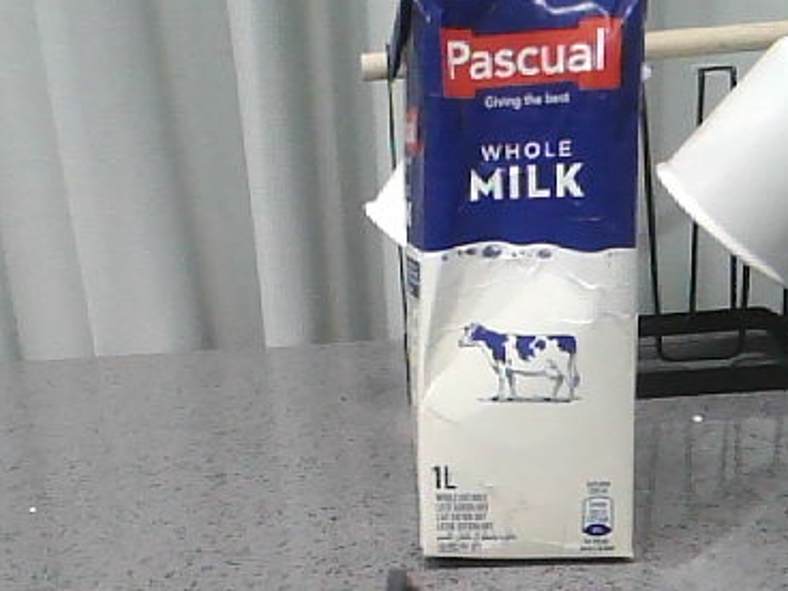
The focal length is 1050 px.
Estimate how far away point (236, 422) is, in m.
0.561
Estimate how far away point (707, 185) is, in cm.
49.9
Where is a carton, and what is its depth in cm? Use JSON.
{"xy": [523, 67], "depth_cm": 31.7}
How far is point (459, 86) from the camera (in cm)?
32.2
